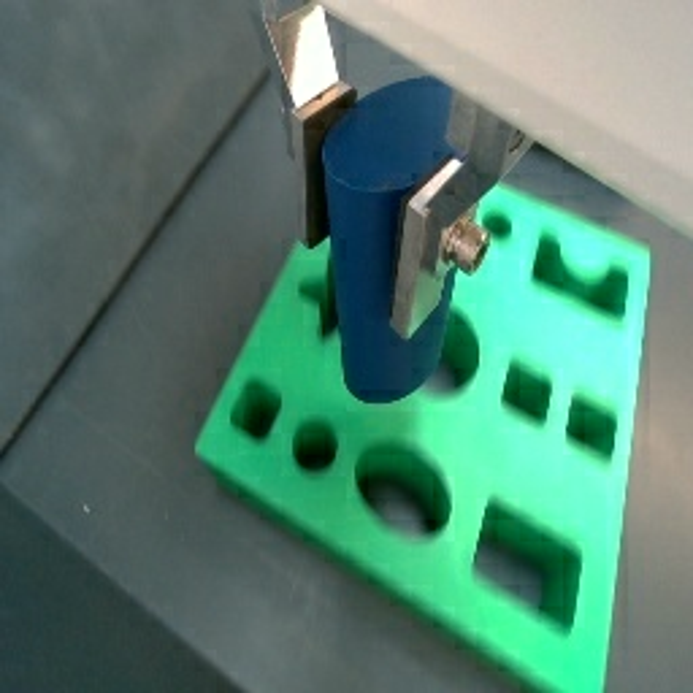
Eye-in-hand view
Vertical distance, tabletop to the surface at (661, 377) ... 0 centimeters
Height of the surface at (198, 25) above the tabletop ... 6 centimeters
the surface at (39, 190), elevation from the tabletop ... 6 centimeters
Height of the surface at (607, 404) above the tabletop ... 5 centimeters
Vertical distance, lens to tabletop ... 29 centimeters
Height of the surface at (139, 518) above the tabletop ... 0 centimeters
